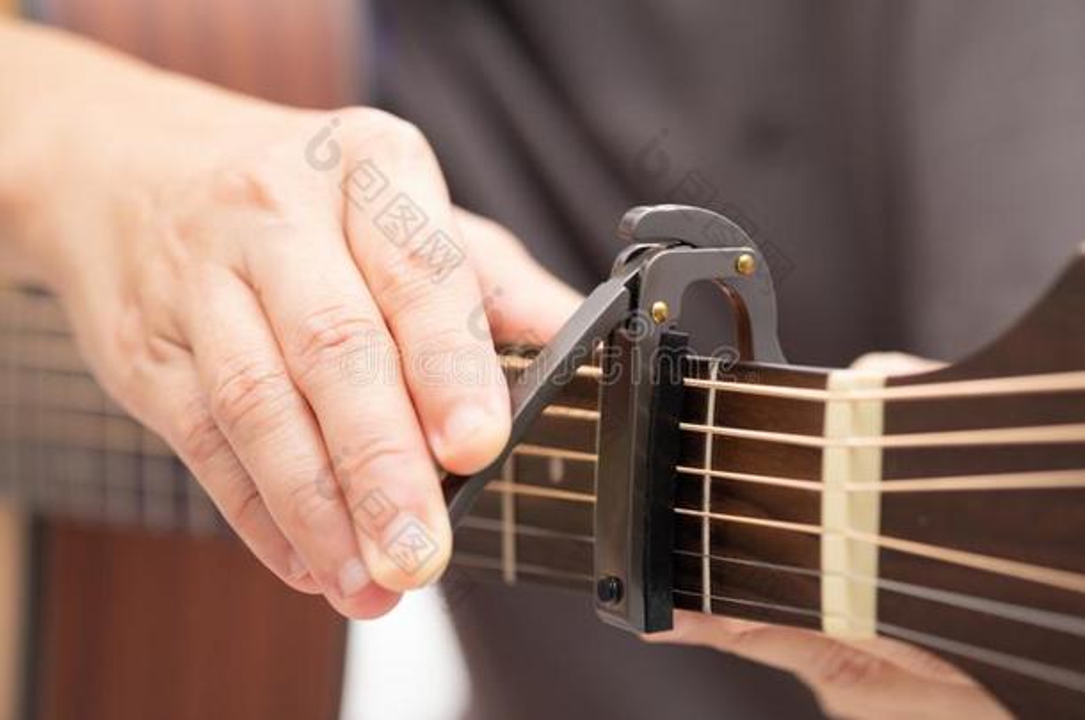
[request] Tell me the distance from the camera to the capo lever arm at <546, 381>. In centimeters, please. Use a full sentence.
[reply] The camera sees the capo lever arm at <546, 381> at a depth of 33.3cm.
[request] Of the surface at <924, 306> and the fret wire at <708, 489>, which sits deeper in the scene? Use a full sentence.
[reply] For the surface at <924, 306> versus the fret wire at <708, 489>, the deeper object is the surface at <924, 306>.
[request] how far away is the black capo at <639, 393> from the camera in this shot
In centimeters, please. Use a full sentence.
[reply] From the lens, the black capo at <639, 393> is about 34.5cm away.
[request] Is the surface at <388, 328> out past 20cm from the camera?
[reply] Yes.
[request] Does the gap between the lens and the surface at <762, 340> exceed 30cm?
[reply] Yes.
